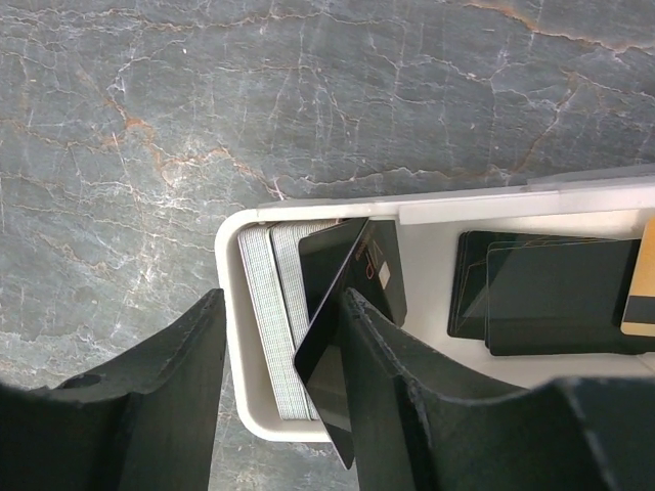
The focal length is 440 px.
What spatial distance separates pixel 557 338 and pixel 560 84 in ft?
0.38

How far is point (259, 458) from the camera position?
25.9 cm

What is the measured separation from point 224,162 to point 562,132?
159 mm

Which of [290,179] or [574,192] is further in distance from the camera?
[290,179]

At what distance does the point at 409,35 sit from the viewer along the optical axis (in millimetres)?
204

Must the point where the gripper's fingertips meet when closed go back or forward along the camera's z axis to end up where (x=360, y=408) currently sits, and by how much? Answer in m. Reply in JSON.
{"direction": "back", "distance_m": 0.056}

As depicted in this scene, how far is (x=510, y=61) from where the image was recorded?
20.4 centimetres

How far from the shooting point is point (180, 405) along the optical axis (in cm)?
7.1

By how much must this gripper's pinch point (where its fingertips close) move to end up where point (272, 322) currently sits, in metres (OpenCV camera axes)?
(-0.007, 0.014, 0.028)

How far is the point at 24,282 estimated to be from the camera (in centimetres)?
24.7

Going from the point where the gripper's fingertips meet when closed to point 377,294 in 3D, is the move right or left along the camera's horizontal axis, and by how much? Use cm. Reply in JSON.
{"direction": "right", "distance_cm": 3.3}

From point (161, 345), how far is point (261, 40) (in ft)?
0.55

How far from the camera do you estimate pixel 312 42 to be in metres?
0.21

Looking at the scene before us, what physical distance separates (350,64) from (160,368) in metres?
0.17

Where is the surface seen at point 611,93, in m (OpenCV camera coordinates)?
(0.123, -0.066, 0.204)

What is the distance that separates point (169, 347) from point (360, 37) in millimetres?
172

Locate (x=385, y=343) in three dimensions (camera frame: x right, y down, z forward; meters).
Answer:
(0.012, 0.021, 0.097)

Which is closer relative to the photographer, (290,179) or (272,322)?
(272,322)

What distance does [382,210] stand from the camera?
0.16 metres

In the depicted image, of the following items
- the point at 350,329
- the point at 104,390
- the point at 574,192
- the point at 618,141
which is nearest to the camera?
the point at 104,390

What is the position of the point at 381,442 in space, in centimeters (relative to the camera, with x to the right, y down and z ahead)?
(0.9, 3.2, 7.3)

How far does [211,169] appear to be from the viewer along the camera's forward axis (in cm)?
22.4

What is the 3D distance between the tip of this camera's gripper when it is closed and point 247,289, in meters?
0.03

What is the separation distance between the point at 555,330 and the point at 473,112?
10.8cm

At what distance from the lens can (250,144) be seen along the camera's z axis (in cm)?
22.0

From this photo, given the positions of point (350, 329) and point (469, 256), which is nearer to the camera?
point (350, 329)

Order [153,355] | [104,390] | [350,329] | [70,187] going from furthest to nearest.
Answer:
[70,187]
[350,329]
[153,355]
[104,390]
